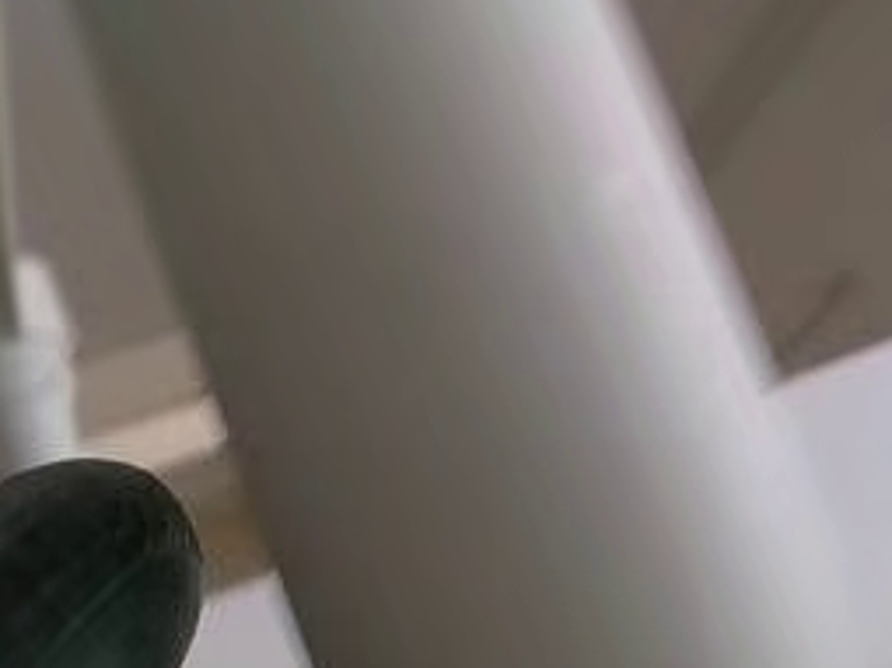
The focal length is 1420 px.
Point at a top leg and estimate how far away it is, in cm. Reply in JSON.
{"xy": [480, 452], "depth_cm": 7.4}
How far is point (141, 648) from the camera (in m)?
0.090
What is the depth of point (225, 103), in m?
0.077
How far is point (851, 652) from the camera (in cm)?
7.7
